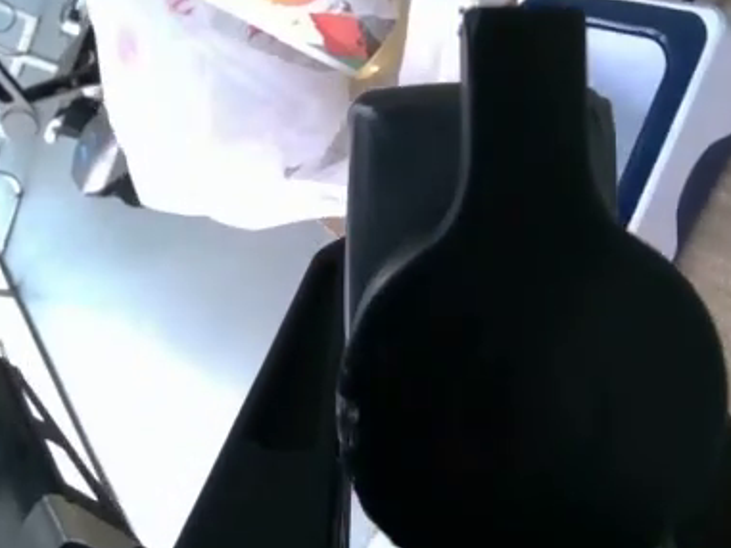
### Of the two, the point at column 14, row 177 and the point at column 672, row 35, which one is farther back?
point at column 14, row 177

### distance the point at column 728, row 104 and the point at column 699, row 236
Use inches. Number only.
2

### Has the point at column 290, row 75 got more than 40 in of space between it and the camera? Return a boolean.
False

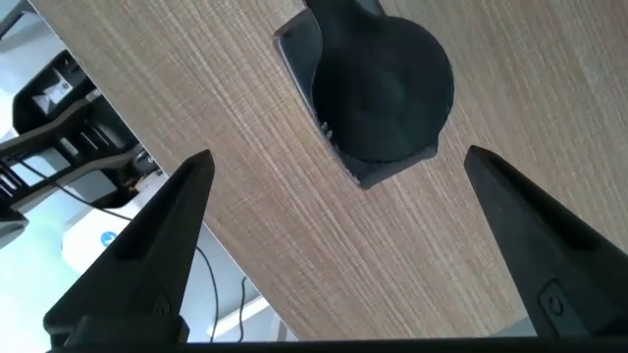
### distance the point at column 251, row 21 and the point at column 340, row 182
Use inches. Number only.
4

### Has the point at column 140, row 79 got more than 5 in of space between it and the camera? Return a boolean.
True

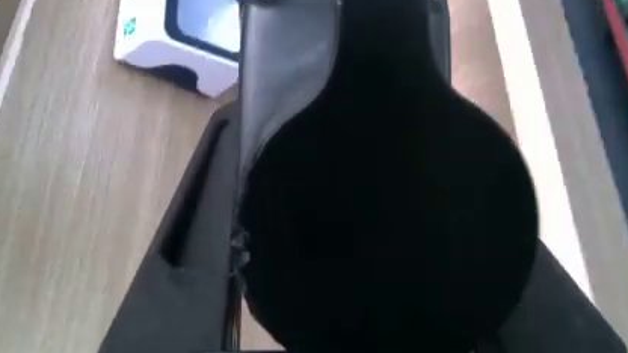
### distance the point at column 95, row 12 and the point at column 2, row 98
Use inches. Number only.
5

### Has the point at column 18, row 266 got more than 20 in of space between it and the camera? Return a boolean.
False

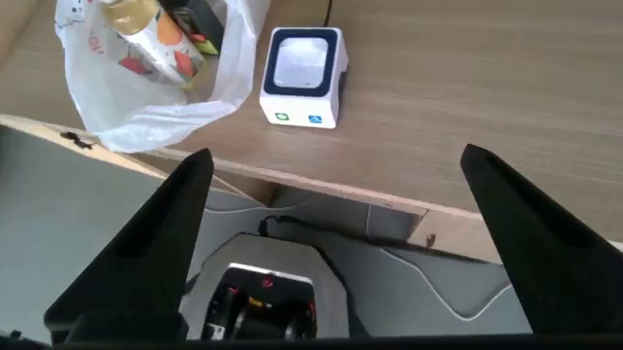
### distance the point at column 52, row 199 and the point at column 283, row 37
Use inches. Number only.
59

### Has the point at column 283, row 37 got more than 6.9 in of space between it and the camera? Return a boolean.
True

